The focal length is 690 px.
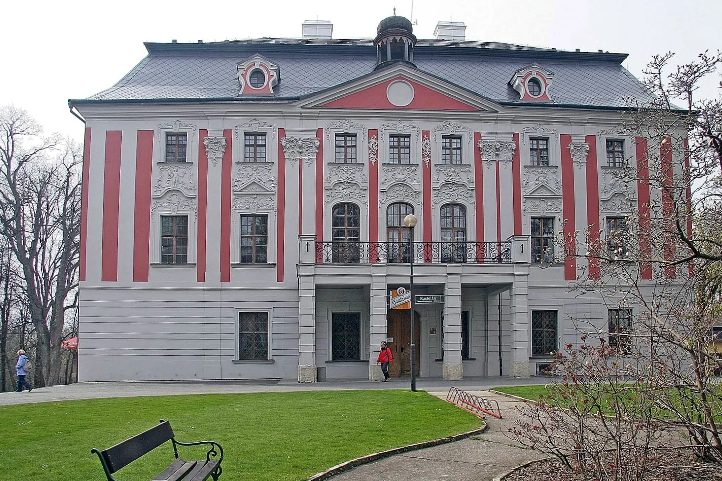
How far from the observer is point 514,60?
31422mm

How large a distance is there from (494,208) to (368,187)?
16.9 ft

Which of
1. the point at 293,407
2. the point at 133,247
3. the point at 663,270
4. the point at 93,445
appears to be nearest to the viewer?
the point at 663,270

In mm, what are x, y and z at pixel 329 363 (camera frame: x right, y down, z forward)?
(-1199, 4647, 25953)

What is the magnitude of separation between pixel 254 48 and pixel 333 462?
80.9 feet

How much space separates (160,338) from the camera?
85.0 ft

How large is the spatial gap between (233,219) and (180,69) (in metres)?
7.47

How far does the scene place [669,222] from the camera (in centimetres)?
813

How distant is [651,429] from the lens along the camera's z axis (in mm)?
6891

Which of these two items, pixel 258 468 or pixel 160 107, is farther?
pixel 160 107

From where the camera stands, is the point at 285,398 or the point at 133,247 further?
the point at 133,247

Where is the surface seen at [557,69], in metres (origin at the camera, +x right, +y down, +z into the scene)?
(8.92, -7.79, 31.17)

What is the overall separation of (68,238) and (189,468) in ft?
112

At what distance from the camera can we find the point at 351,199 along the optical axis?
27078mm

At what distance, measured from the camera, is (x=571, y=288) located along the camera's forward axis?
10211 millimetres

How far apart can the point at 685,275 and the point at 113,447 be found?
23.5ft

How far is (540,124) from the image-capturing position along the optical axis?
28.2 meters

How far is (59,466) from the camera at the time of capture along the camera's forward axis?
28.6 ft

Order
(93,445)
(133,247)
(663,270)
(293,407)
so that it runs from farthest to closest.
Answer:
(133,247) > (293,407) > (93,445) > (663,270)

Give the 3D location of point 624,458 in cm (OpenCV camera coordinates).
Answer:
(283, 234, 735)

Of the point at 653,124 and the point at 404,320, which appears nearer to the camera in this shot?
the point at 653,124

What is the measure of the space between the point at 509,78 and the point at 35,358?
30487mm

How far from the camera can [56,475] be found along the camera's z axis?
27.1 feet
